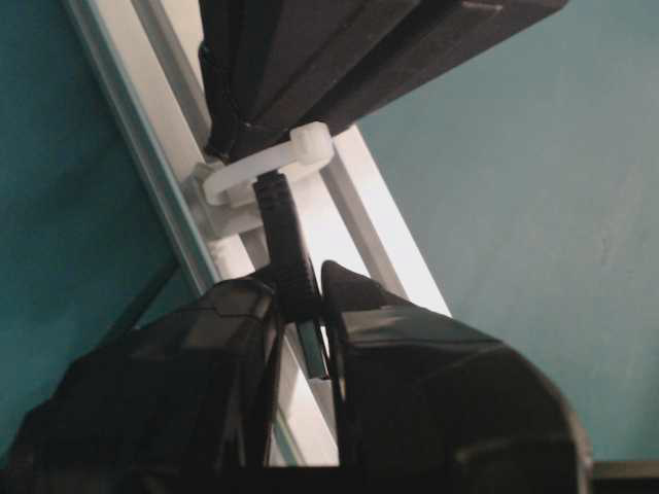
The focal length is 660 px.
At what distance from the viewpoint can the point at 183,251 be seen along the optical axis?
0.561ft

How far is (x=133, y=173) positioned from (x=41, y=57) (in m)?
0.043

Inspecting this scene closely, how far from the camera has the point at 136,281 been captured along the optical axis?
18.0 centimetres

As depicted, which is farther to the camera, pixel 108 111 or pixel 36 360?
pixel 108 111

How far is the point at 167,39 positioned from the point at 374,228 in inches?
2.91

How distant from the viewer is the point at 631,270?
0.785 feet

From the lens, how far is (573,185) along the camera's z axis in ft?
0.792

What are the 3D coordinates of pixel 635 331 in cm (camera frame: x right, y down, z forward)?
(11.3, 3.2, 23.2)

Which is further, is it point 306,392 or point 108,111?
point 108,111

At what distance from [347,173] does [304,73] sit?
3.22 inches

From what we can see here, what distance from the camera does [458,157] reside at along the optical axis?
22.8 centimetres

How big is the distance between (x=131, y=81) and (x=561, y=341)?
15.8 cm

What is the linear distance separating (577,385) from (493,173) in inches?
3.03

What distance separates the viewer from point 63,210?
0.585 ft

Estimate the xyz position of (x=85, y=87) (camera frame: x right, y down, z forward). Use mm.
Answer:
(-67, -45, 190)

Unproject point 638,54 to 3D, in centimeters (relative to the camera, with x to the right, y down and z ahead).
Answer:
(13.5, -7.9, 27.4)

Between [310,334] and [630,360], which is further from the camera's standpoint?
[630,360]

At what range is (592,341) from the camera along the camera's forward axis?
224mm

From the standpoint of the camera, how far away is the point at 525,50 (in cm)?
25.3

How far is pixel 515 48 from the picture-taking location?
25.1cm

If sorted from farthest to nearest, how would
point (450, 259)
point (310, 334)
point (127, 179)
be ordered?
point (450, 259) → point (127, 179) → point (310, 334)

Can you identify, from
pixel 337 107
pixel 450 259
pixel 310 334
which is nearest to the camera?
pixel 337 107

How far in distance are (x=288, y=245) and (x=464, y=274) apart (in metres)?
0.083
